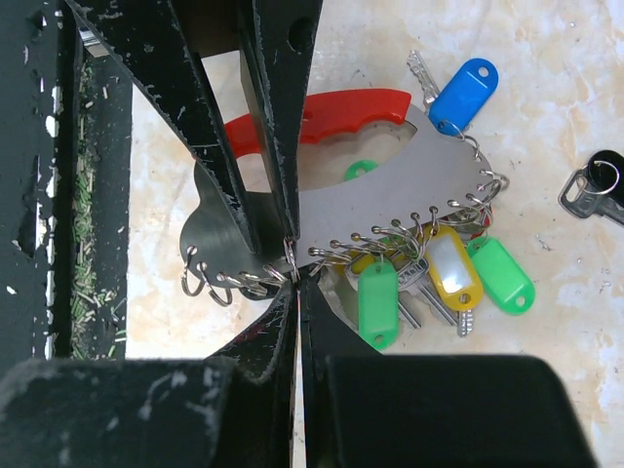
### Suppose the red handle is rotated so it points at the yellow tag at pixel (453, 275). Does it then point left or right in the camera's view?
Right.

### Which way, rightward or leftward in the camera's view, must the yellow tag at pixel (453, 275) be slid to knock into the red handle?
Leftward.

### Turn the image upside down: which of the red handle or the yellow tag at pixel (453, 275) would now appear higher?
The yellow tag.

